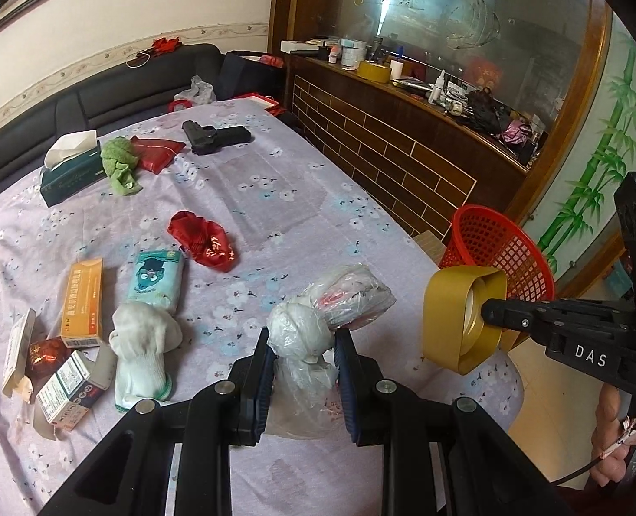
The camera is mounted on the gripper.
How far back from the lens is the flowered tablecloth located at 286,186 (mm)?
383 mm.
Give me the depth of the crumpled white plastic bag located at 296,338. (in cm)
It's roughly 9.5 cm from the lens.
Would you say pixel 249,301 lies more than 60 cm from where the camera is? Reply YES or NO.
NO.
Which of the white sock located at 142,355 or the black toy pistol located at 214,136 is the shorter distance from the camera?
Looks like the white sock.
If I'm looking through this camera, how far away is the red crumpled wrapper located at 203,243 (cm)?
It's roughly 26.8 cm from the lens.
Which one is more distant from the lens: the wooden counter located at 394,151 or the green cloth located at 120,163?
The wooden counter is further away.
